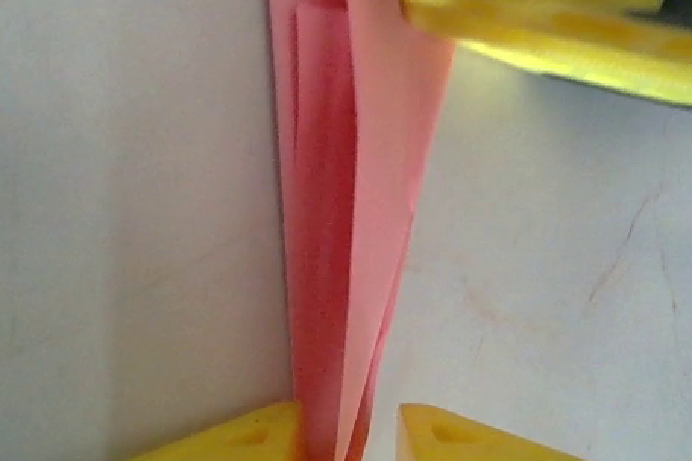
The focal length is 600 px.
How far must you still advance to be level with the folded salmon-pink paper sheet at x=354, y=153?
2.0 centimeters
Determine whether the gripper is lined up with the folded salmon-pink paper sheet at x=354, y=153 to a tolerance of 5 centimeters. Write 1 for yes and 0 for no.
1
